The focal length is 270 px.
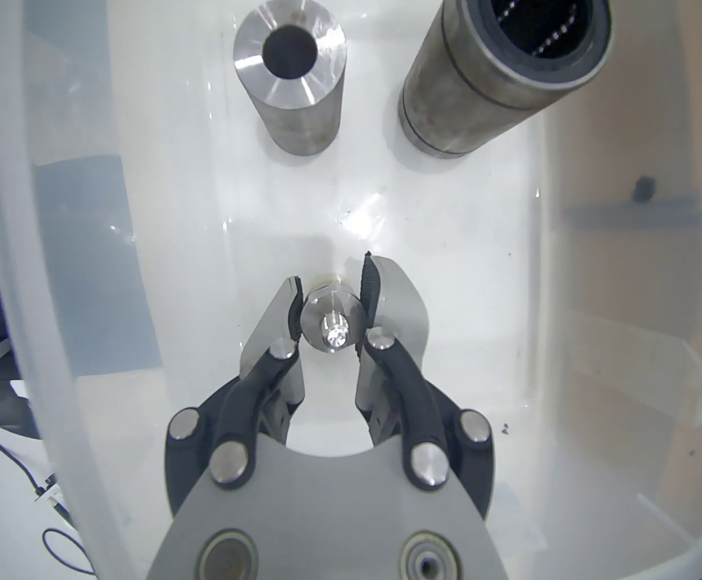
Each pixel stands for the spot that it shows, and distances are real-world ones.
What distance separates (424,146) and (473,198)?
1.60 inches

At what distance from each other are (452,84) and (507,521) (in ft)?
0.893

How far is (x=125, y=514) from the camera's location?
177 millimetres

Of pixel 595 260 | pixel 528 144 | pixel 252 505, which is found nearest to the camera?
pixel 252 505

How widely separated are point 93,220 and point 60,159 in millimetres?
37

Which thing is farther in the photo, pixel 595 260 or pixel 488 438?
pixel 595 260

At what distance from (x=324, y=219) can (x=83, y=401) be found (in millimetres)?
186

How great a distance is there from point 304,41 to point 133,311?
0.157 m

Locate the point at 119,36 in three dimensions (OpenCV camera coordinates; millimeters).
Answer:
(-119, -130, 113)

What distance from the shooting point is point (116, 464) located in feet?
0.543

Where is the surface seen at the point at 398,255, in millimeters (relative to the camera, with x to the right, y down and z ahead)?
(25, -19, 149)

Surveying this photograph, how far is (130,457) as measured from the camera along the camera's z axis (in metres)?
0.165

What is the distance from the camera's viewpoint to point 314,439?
17.2 centimetres

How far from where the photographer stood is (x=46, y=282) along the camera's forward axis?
0.135 meters

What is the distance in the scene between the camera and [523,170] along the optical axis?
0.143 m

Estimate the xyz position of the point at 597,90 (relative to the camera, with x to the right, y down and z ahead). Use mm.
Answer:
(106, -85, 103)

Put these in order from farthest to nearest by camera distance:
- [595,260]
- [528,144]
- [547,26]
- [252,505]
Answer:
[528,144] > [595,260] > [547,26] > [252,505]

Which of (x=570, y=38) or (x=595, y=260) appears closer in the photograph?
(x=570, y=38)

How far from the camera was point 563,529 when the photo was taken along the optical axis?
0.171 metres

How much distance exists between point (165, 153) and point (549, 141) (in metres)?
0.200

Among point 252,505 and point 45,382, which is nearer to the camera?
point 252,505

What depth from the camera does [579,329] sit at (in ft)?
0.438

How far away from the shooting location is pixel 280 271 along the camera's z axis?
146 millimetres
